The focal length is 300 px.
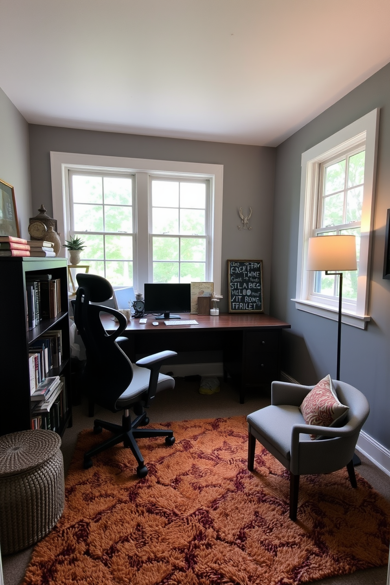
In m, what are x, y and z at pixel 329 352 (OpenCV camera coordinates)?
(1.12, 0.50, 2.50)

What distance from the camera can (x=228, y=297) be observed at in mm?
3436

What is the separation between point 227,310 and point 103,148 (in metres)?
2.16

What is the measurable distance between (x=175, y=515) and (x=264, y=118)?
3.06 metres

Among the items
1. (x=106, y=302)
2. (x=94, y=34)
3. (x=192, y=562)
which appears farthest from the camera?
(x=106, y=302)

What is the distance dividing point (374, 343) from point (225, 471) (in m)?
1.31

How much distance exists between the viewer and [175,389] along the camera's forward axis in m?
3.16

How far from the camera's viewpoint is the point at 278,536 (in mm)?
1476

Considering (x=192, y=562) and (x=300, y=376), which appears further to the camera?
(x=300, y=376)

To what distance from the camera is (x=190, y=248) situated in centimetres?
343

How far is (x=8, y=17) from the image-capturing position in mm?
1580

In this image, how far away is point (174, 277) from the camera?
3420 mm

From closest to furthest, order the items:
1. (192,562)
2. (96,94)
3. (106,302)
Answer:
1. (192,562)
2. (96,94)
3. (106,302)

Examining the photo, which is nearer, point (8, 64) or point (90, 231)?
point (8, 64)

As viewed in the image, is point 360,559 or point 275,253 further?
point 275,253

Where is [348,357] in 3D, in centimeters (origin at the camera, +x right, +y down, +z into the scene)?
(117, 49, 228)

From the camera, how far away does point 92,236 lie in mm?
3205

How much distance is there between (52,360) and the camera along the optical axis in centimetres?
221

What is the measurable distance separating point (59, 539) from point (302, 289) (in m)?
2.54

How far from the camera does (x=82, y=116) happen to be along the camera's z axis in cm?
270

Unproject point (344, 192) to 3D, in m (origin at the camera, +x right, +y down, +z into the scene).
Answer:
(1.21, -0.81, 2.43)

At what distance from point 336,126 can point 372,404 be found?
6.94ft

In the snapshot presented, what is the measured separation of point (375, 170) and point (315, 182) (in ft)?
2.57
